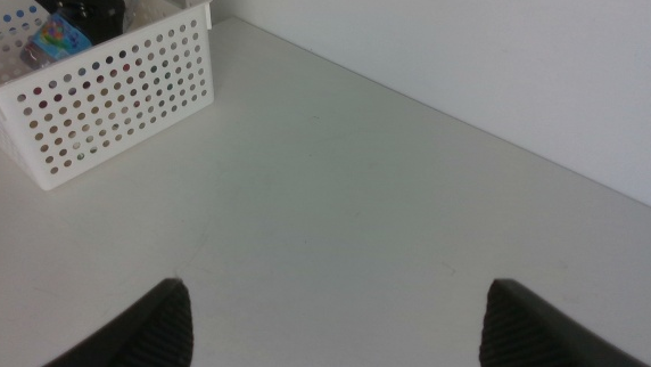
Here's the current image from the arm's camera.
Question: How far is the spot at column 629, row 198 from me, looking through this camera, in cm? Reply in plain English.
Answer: Relative to the camera, the spot at column 629, row 198 sits at a depth of 57.6 centimeters.

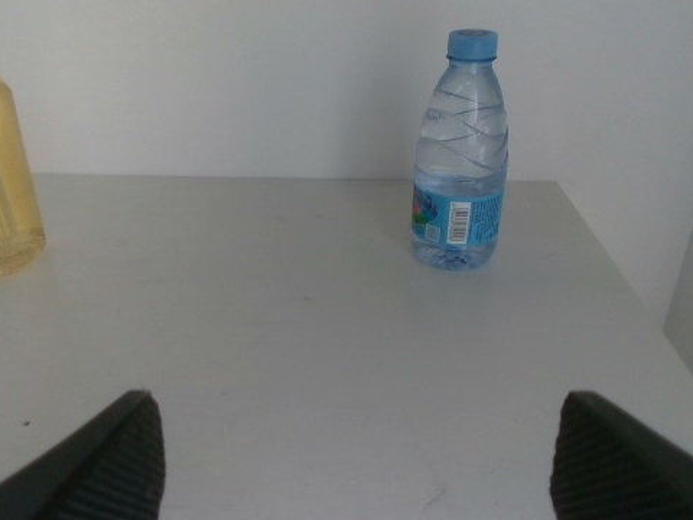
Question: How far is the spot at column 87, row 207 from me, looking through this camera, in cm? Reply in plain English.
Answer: Relative to the camera, the spot at column 87, row 207 sits at a depth of 57.6 centimeters.

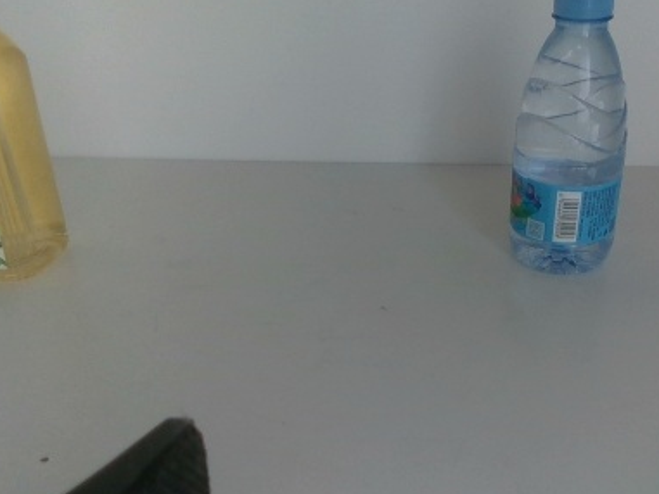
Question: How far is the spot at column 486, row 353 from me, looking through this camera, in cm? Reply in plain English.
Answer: Relative to the camera, the spot at column 486, row 353 sits at a depth of 40.9 centimeters.

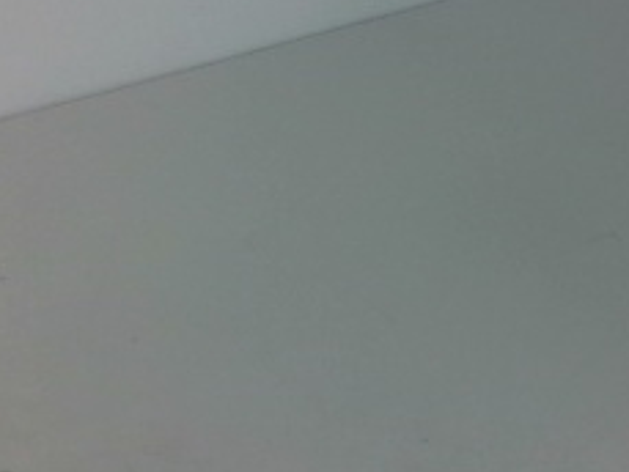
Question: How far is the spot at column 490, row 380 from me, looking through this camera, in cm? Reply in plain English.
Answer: Relative to the camera, the spot at column 490, row 380 sits at a depth of 51.2 centimeters.

